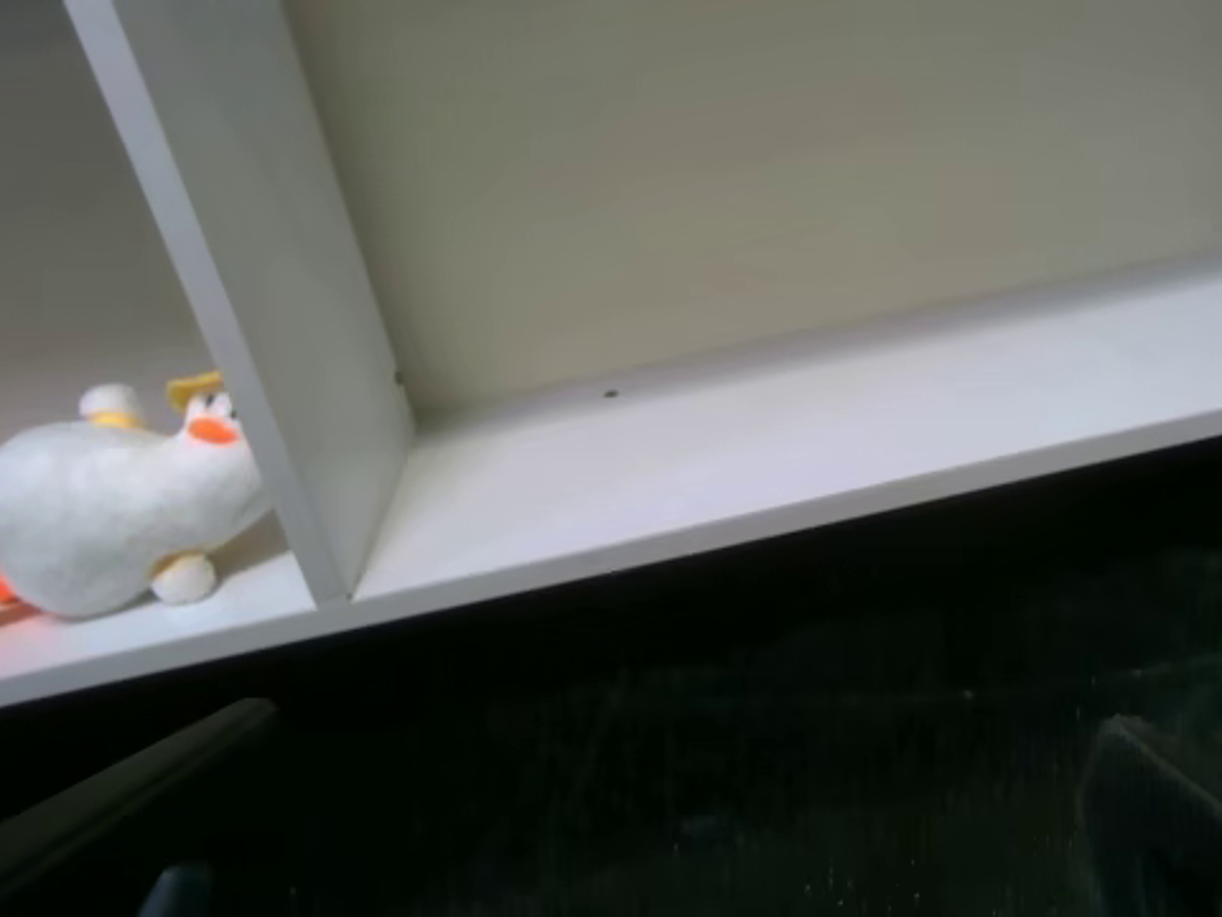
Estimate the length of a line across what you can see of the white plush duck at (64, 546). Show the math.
Real size ≈ 7.4 cm
Edges: (40, 430), (80, 617)
Apparent size = √((80 - 40)² + (617 - 430)²) = 191 px
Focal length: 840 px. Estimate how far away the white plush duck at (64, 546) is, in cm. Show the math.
Distance = focal length × real size / apparent size = 840 × 7.4 / 191 = 32.5 cm
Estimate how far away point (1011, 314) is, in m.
0.46
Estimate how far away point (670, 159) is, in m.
0.44
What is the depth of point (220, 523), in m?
0.33
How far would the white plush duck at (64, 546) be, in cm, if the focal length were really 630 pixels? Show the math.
Distance = focal length × real size / apparent size = 630 × 7.4 / 191 = 24.4 cm
